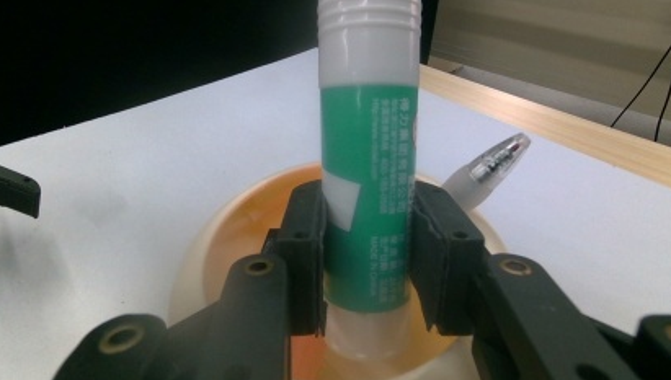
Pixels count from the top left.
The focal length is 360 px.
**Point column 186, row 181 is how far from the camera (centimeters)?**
It's roughly 28.7 centimeters from the lens.

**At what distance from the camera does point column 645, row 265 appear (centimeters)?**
Depth: 20.3 centimeters.

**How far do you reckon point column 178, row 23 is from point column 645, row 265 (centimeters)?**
Somewhere around 65.3 centimeters.

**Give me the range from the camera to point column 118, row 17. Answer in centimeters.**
Approximately 51.3 centimeters.

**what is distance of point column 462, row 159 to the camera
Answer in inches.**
Its depth is about 11.4 inches.

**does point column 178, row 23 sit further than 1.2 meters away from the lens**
no

